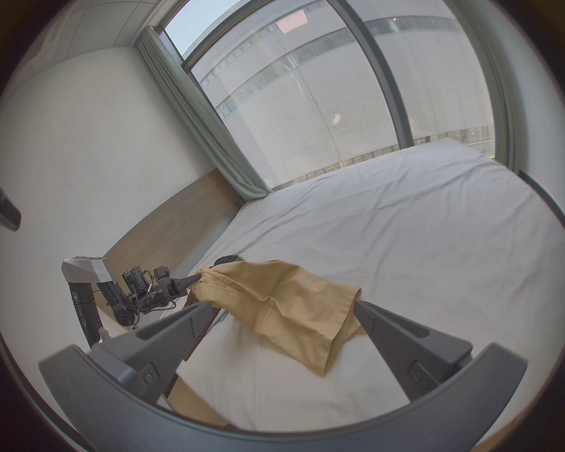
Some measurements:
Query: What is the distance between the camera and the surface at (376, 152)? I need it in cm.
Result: It's about 107.7 centimetres away.
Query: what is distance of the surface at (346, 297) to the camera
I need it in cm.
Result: 32.3 centimetres, roughly.
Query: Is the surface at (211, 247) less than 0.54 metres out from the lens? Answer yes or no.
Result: No
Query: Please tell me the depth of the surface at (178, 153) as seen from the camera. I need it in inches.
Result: Roughly 44.4 inches.
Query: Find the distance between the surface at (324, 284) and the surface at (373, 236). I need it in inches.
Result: Around 9.8 inches.
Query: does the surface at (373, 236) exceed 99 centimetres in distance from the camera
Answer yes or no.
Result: No
